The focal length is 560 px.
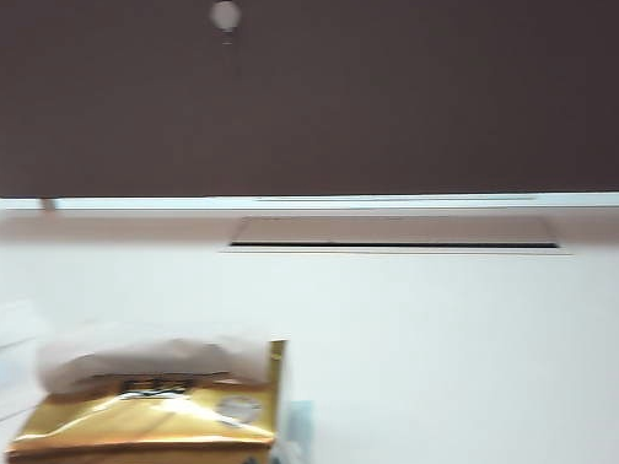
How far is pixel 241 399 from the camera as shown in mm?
291

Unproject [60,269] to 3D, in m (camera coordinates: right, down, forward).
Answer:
(-0.278, 0.042, 0.630)

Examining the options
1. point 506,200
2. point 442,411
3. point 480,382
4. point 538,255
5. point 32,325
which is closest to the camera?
point 442,411

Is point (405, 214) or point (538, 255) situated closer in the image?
point (538, 255)

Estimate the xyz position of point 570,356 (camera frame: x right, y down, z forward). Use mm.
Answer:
(195, 93, 415)

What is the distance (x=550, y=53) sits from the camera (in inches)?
25.11

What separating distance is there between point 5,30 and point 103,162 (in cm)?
19.9

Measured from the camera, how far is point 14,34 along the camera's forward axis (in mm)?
732

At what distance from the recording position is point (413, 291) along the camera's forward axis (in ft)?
1.73

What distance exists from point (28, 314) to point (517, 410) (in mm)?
437

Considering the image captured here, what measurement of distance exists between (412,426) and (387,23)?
0.47m

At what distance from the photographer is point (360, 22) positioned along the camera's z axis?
65.8 cm

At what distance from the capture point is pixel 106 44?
0.72m

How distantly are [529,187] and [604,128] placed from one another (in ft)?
0.34

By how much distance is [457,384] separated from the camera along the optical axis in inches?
15.42

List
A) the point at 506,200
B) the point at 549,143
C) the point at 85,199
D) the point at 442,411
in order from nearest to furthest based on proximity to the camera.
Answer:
the point at 442,411 < the point at 549,143 < the point at 506,200 < the point at 85,199

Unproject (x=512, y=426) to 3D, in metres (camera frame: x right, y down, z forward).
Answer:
(0.128, 0.123, 0.349)

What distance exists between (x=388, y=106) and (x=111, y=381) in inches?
19.55

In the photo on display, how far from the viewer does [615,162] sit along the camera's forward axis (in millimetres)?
673

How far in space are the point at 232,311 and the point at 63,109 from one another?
16.93 inches

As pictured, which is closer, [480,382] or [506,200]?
[480,382]

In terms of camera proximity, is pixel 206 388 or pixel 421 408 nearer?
pixel 206 388

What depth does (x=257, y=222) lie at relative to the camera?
728 millimetres
